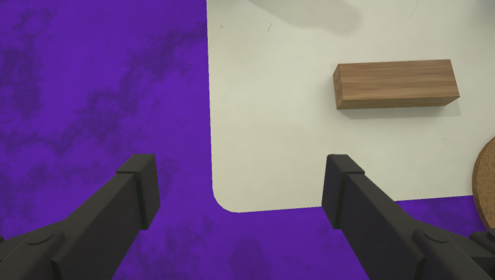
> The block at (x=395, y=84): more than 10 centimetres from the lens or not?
yep
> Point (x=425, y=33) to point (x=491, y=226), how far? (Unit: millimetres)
Roughly 138 millimetres.
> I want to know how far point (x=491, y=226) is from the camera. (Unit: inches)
6.0 inches, roughly.
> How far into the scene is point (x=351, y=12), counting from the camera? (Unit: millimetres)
205 millimetres.
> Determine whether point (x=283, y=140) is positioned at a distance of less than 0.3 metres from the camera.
yep
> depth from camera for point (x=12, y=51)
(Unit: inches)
Somewhere near 8.4 inches.
